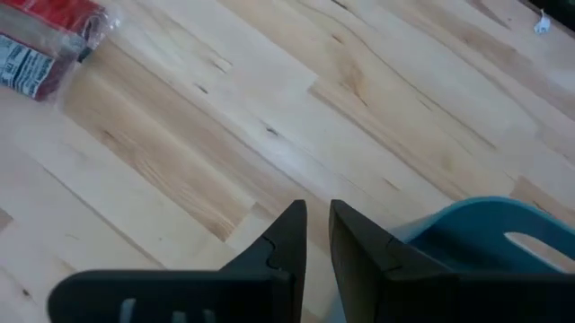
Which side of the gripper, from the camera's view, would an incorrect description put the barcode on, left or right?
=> right
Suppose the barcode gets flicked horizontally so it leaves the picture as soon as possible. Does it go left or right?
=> left
